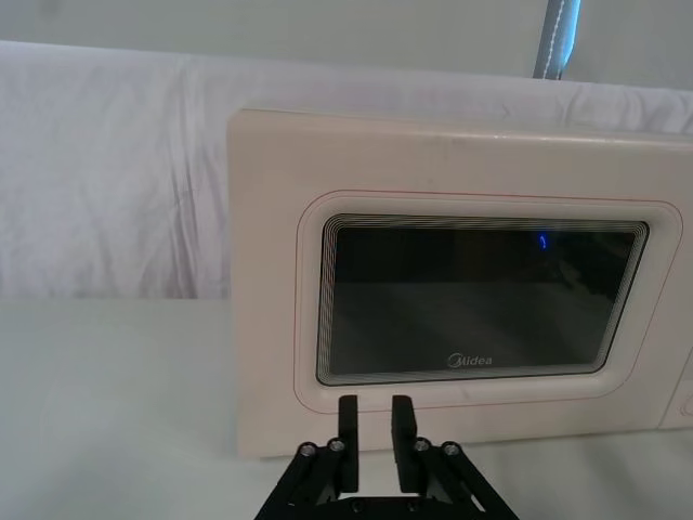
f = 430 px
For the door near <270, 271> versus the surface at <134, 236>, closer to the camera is the door near <270, 271>.
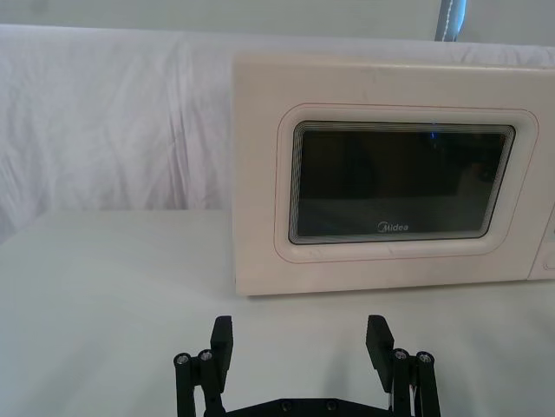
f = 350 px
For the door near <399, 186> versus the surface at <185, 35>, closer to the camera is the door near <399, 186>.
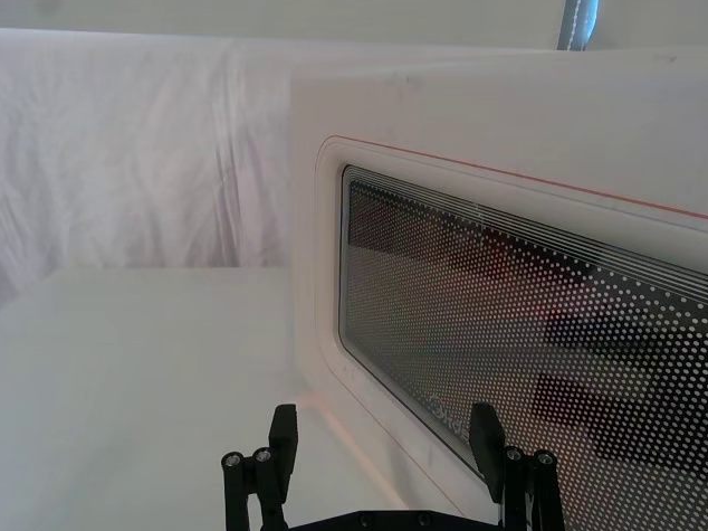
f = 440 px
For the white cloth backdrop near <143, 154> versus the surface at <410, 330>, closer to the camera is the surface at <410, 330>.
